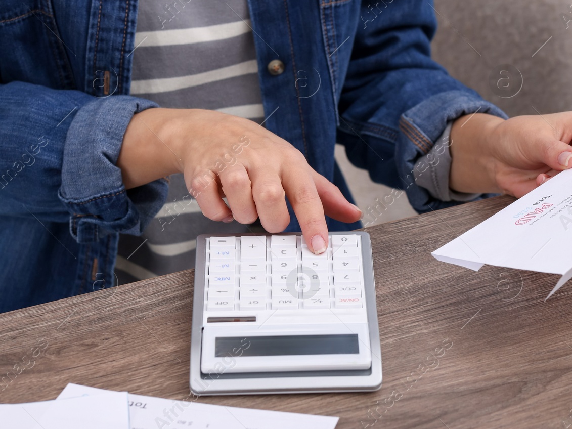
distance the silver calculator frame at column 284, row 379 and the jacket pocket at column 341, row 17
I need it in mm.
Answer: ~377 mm
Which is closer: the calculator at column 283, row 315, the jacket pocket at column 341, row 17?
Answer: the calculator
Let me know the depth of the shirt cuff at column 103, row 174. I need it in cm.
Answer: ~63.3 cm
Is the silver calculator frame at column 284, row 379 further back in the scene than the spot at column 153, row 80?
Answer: no
